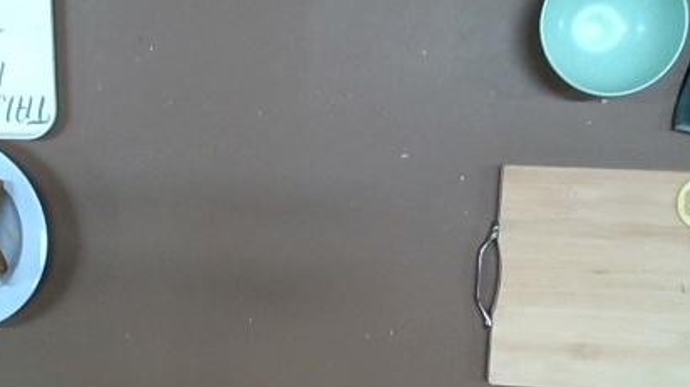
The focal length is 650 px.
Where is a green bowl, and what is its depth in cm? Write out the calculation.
Position in the image: (615, 9)
Endpoints: (540, 22), (687, 22)
Size in the image = 687 - 540 = 147 px
Actual size: about 13.1 cm
Distance from the camera = focal length * actual size / size in the image = 650 * 13.1 / 147 = 57.9 cm
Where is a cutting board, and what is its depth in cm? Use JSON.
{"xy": [615, 294], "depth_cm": 66.7}
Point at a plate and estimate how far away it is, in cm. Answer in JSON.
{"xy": [19, 227], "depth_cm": 70.9}
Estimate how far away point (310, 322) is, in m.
0.715
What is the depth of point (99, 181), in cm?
71.7
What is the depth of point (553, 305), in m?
0.675
